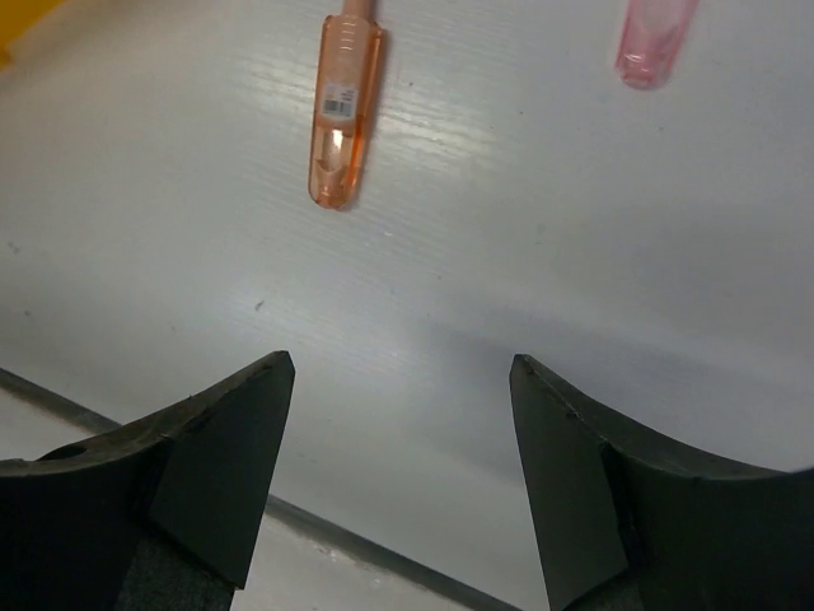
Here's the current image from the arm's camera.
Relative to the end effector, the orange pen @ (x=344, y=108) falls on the left.
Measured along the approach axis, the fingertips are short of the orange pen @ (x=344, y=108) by 13 centimeters.
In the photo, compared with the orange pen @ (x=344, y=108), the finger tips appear lower.
